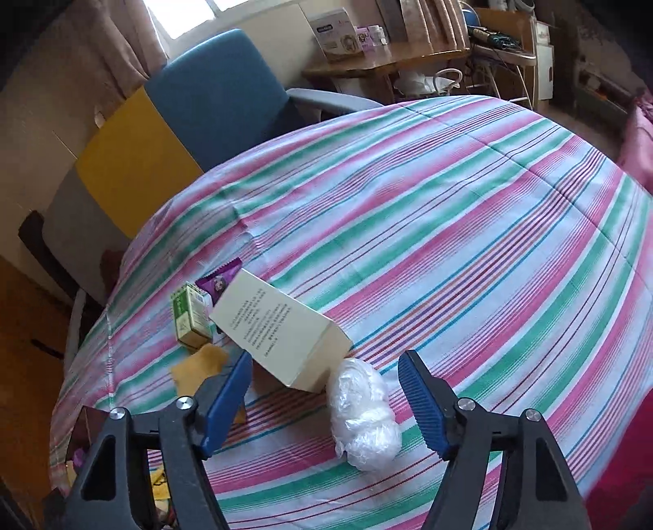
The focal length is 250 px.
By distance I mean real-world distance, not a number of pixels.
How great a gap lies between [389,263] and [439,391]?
5.90 inches

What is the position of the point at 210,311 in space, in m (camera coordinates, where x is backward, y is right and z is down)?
(-0.270, -0.133, 0.030)

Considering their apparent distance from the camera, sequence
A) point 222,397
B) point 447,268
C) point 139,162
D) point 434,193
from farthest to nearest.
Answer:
1. point 139,162
2. point 434,193
3. point 447,268
4. point 222,397

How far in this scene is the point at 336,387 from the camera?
146 millimetres

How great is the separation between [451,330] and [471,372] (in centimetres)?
3.6

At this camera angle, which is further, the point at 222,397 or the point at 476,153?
the point at 476,153

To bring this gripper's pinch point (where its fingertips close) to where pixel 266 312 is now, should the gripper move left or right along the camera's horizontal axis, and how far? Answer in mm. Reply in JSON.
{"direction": "left", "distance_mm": 41}

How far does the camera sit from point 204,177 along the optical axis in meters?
0.342

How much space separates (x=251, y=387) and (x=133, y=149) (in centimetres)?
84.9

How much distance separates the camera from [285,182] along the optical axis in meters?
0.328

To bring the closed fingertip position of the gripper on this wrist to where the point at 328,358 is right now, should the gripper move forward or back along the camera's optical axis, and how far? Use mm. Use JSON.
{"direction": "forward", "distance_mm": 34}

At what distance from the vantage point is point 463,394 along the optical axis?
14.2 centimetres

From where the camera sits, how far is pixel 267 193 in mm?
327

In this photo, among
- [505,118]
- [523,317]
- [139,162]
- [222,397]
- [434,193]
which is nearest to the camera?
[222,397]

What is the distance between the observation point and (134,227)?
27.51 inches

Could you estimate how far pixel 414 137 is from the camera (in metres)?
0.297

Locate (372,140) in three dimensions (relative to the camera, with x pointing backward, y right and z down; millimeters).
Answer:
(-322, 70, -215)

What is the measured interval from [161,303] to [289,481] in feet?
0.963

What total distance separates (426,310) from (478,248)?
0.078 metres

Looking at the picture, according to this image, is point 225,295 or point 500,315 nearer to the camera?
point 500,315

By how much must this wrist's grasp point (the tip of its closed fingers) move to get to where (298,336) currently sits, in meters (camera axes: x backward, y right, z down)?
(-0.026, -0.018, -0.005)

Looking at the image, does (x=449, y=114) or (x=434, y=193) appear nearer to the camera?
(x=434, y=193)

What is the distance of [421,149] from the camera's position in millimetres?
279

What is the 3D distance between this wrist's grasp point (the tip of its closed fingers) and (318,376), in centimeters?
4.2

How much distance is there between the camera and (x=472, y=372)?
0.147m

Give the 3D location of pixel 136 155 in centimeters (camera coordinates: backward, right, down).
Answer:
(-56.7, -61.4, -42.5)

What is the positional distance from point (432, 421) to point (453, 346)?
0.106 m
